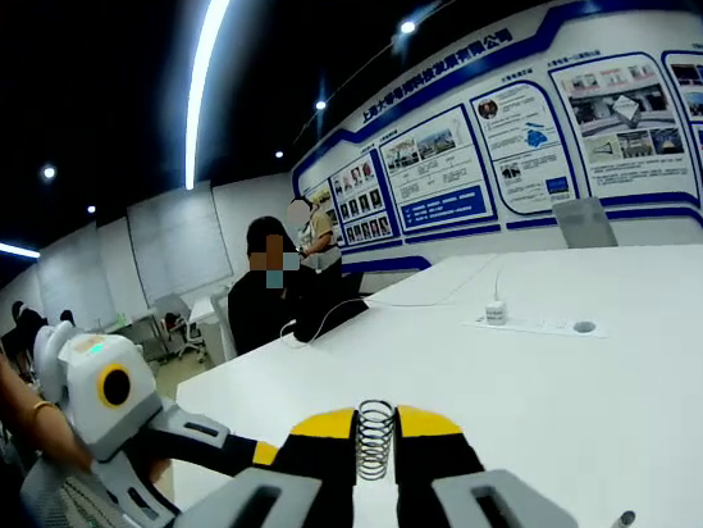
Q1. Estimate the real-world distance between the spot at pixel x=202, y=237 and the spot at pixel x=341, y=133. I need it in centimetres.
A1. Taking depth into account, the spot at pixel x=202, y=237 and the spot at pixel x=341, y=133 are 279.5 centimetres apart.

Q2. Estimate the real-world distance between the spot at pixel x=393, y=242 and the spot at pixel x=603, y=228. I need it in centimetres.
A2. Taking depth into account, the spot at pixel x=393, y=242 and the spot at pixel x=603, y=228 are 243.2 centimetres apart.

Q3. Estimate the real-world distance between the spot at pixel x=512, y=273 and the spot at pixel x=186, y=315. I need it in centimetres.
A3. Taking depth into account, the spot at pixel x=512, y=273 and the spot at pixel x=186, y=315 are 389.9 centimetres apart.

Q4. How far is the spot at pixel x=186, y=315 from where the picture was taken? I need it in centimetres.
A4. The camera is separated from the spot at pixel x=186, y=315 by 327.4 centimetres.

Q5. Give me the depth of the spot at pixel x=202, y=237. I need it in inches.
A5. The camera sees the spot at pixel x=202, y=237 at a depth of 161.1 inches.

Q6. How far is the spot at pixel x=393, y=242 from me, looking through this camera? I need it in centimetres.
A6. The spot at pixel x=393, y=242 lies at roughly 323.1 centimetres from the camera.

